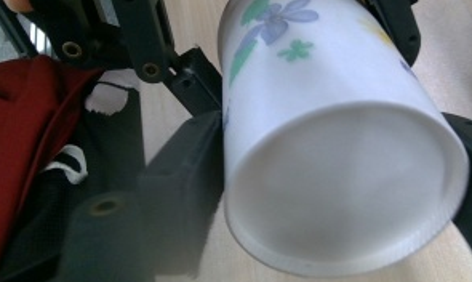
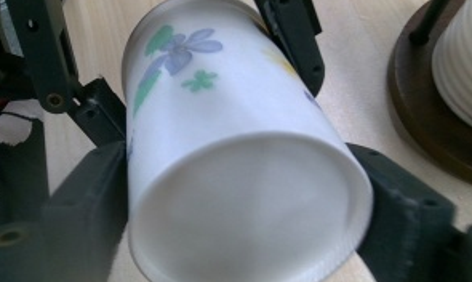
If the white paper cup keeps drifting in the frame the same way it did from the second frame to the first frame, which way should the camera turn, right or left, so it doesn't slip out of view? right
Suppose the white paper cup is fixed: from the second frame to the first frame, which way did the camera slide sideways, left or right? left
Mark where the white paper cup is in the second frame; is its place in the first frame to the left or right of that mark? right
